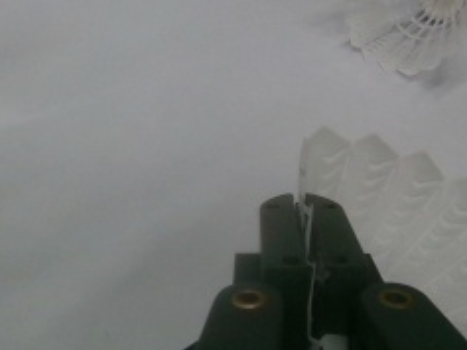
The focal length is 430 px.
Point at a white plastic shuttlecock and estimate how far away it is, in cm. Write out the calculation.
Position in the image: (410, 2)
Edge pixels: (347, 22), (462, 22)
Size in pixels = 462 - 347 = 115 px
Real size ≈ 6.9 cm
Depth = focal length × real size / size in pixels = 430 × 6.9 / 115 = 25.8 cm
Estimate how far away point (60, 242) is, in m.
0.167
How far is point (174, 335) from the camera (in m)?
0.148
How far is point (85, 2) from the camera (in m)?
0.257
